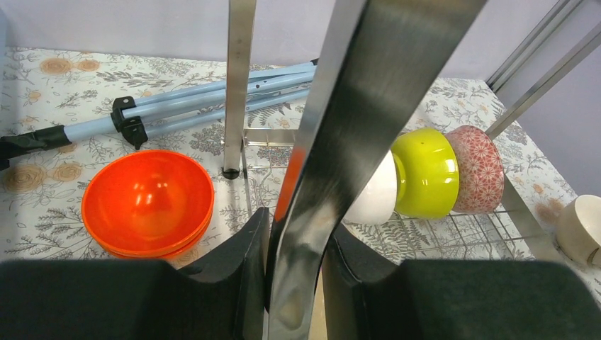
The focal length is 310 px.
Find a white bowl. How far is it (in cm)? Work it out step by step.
Position in the image: (579, 221)
Opposite edges: (578, 196), (578, 262)
Span in the image = 262 − 196 = 66 px
Physical span ≈ 9.7 cm
Distance from the camera = focal length × physical span / span in the image = 310 × 9.7 / 66 = 45.6 cm
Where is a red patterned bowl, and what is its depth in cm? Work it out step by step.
Position in the image: (478, 159)
Opposite edges: (471, 126), (480, 212)
Span in the image = √((480 − 471)² + (212 − 126)²) = 86 px
Physical span ≈ 10.2 cm
Distance from the camera = focal length × physical span / span in the image = 310 × 10.2 / 86 = 36.8 cm
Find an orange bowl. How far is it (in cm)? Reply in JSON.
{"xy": [149, 196], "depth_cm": 30.6}
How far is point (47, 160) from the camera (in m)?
0.360
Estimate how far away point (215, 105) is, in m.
0.426
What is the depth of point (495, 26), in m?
0.626
